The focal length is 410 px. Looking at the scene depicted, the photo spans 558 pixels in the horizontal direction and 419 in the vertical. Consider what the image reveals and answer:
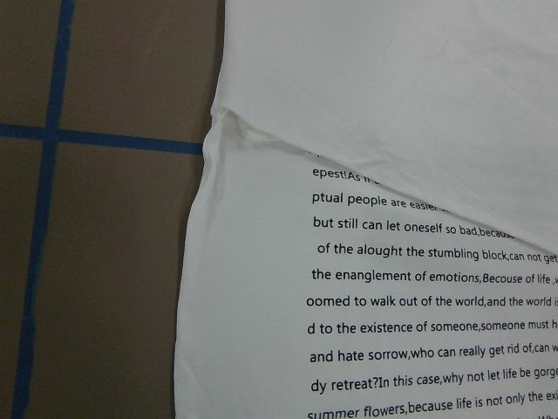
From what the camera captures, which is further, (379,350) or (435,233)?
(435,233)

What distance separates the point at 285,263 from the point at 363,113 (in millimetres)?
162

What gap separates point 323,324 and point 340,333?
17 millimetres

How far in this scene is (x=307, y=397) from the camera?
0.328m

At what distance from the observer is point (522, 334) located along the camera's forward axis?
39.6 centimetres

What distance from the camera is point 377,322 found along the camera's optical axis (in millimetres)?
355

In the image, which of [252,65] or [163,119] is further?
[252,65]

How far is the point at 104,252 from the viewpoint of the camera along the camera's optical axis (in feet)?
1.003

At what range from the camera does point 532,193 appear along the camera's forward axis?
0.428 metres

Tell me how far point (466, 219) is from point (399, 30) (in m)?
0.204

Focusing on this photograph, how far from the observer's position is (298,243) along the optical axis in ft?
1.144

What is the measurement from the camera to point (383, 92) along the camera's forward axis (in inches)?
15.63

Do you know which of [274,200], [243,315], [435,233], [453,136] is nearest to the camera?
[243,315]

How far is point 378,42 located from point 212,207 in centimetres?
23.9

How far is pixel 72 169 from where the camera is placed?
1.015 ft

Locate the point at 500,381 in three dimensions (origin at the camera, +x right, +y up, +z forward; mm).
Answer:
(208, -159, 381)

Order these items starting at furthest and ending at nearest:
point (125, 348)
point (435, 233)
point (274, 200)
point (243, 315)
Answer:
point (435, 233), point (274, 200), point (243, 315), point (125, 348)

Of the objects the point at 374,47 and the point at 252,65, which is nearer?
the point at 252,65

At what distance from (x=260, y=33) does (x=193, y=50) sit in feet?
0.212

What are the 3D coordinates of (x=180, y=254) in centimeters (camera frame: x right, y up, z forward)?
(-7.8, -3.4, 32.1)

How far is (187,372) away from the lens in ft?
1.003

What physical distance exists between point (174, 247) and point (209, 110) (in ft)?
0.395

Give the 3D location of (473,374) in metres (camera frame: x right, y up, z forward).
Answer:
(0.179, -0.149, 0.373)
